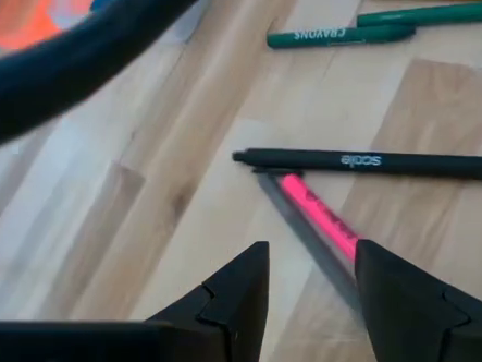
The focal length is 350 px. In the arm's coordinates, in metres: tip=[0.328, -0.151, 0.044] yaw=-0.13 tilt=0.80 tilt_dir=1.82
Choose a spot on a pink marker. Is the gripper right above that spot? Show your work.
Pink marker: pixel (314, 213)
Where the gripper would land: (349, 281)
Gap right in the image ≈ -0.013 m
Gap up in the image ≈ 0.033 m
Image right, in the arm's axes = (cos(yaw), sin(yaw)) = (cos(-0.13), sin(-0.13)) = (0.992, -0.130)
Image up, in the arm's axes = (-sin(yaw), cos(yaw)) = (0.130, 0.992)
Move = gap right × image right + gap up × image up = -0.013 × (0.992, -0.130) + 0.033 × (0.130, 0.992) = (-0.009, 0.034) m
New position = tip + move = (0.328, -0.151) + (-0.009, 0.034) = (0.319, -0.117) m
Length of the move = √((-0.009)² + 0.034²) = 0.035 m
Lined up (within 0.02 m)? 0.035 ≥ 0.02, so no
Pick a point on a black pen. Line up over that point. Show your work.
Black pen: pixel (388, 161)
Where the gripper would land: (349, 281)
Gap right in the image ≈ 0.024 m
Gap up in the image ≈ 0.051 m
Image right, in the arm's axes = (cos(yaw), sin(yaw)) = (cos(-0.13), sin(-0.13)) = (0.992, -0.130)
Image up, in the arm's axes = (-sin(yaw), cos(yaw)) = (0.130, 0.992)
Move = gap right × image right + gap up × image up = 0.024 × (0.992, -0.130) + 0.051 × (0.130, 0.992) = (0.030, 0.047) m
New position = tip + move = (0.328, -0.151) + (0.030, 0.047) = (0.358, -0.104) m
Length of the move = √(0.030² + 0.047²) = 0.056 m
Lined up to begin with (within 0.02 m)? 0.056 ≥ 0.02, so no
